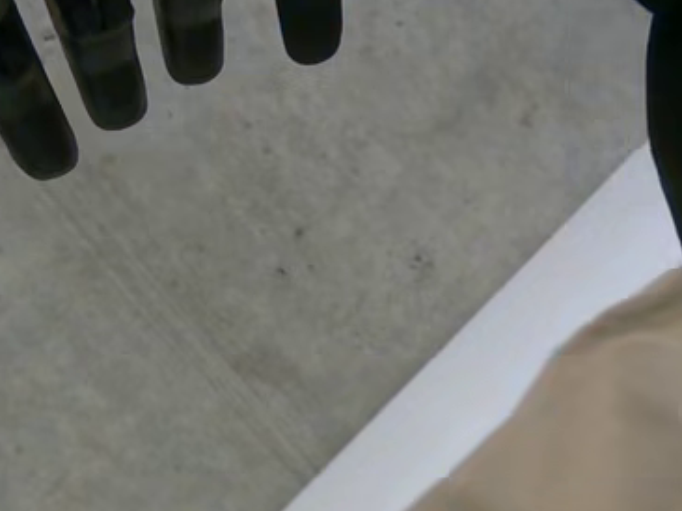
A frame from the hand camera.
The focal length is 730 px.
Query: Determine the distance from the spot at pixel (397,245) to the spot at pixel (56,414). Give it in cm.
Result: 33.4
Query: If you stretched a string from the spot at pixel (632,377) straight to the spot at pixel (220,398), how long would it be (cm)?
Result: 35.6
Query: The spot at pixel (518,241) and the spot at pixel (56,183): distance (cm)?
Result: 43.4
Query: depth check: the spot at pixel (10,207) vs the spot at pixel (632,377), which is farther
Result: spot at pixel (10,207)
